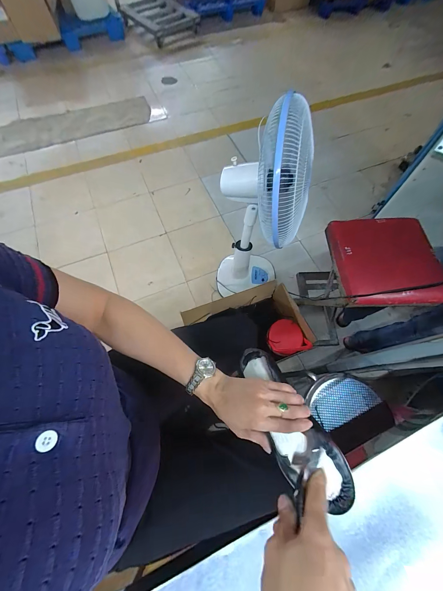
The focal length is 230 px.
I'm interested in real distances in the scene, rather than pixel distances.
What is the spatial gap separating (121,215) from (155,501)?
1.628 m

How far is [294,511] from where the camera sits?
0.811 ft

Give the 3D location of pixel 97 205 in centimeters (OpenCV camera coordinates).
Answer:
(-90.1, -65.6, 169.0)

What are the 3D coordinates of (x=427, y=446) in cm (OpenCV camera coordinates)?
(38.8, 28.5, 43.9)

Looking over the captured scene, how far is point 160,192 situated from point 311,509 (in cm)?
182.4

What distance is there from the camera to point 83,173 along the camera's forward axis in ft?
5.707

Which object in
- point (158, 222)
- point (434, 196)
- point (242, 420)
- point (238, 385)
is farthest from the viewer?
point (158, 222)

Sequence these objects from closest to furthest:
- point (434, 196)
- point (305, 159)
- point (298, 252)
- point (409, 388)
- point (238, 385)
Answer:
point (238, 385)
point (305, 159)
point (434, 196)
point (409, 388)
point (298, 252)

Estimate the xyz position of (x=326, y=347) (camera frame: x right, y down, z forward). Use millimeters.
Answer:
(576, 286, 1280)

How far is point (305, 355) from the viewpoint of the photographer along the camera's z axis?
133.2cm

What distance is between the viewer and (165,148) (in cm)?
184.7

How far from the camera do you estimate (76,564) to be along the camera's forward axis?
0.453ft

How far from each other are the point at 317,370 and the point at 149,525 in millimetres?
743

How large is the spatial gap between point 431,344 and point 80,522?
1.903 ft

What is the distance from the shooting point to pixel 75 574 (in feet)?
0.450

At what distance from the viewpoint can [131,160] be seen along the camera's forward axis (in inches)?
68.45

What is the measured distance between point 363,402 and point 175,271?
112.4 cm

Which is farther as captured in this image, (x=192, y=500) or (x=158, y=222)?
(x=158, y=222)

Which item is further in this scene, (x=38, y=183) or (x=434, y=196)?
(x=38, y=183)

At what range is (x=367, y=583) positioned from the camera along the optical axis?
364 millimetres

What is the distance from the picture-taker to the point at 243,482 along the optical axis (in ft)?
1.412

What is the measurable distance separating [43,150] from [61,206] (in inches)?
18.46

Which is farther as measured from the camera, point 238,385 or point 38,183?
point 38,183
